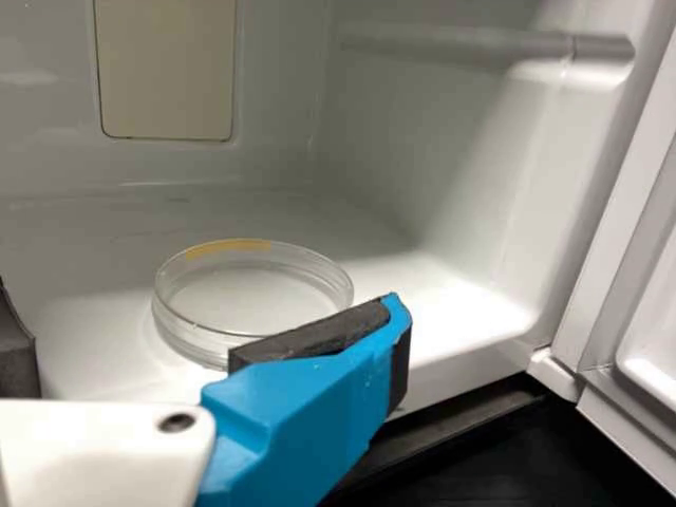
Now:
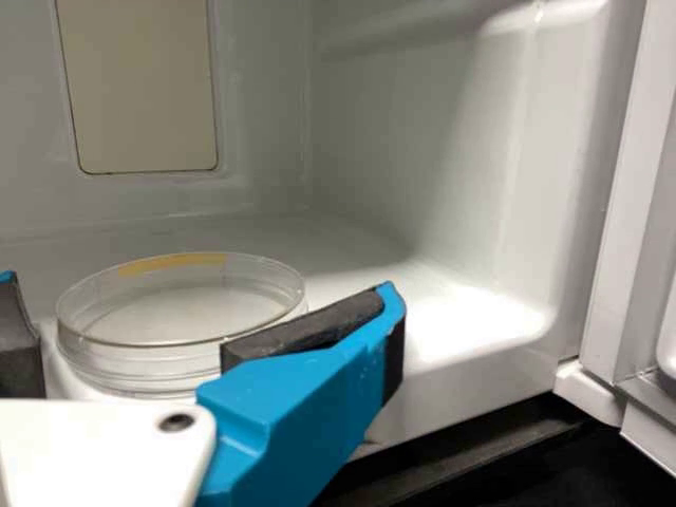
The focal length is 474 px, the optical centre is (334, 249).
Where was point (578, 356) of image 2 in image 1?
[550, 345]
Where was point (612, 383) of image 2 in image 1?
[575, 371]
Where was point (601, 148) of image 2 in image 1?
[597, 193]
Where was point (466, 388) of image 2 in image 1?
[466, 368]
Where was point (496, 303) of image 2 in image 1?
[491, 300]
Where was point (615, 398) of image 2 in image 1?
[575, 381]
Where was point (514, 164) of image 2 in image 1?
[523, 191]
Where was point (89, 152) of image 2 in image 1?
[112, 115]
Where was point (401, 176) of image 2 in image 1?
[413, 176]
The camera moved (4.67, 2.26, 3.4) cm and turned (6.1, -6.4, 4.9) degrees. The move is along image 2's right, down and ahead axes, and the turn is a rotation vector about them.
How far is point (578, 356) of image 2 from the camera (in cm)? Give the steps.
Same point in image 1: (550, 345)
Lens distortion: small
Corrected for the turn = (550, 345) rotated by (-6.1, 6.4, -4.9) degrees = (635, 384)
Disparity in x = 635 - 578 = 57 px
Pixels from centre = 635 - 334 = 301 px
Depth = (focal length · move right - pixels from centre · move ahead) / disparity = (474 · 4.67 - 301 · 3.4) / 57 = (2213.58 - 1023.4) / 57 = 1190.18 / 57 = 20.9 cm
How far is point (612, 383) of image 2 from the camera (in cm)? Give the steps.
Same point in image 1: (575, 371)
Lens distortion: small
Corrected for the turn = (575, 371) rotated by (-6.1, 6.4, -4.9) degrees = (669, 411)
Disparity in x = 669 - 612 = 57 px
Pixels from centre = 669 - 334 = 335 px
Depth = (focal length · move right - pixels from centre · move ahead) / disparity = (474 · 4.67 - 335 · 3.4) / 57 = (2213.58 - 1139) / 57 = 1074.58 / 57 = 18.9 cm
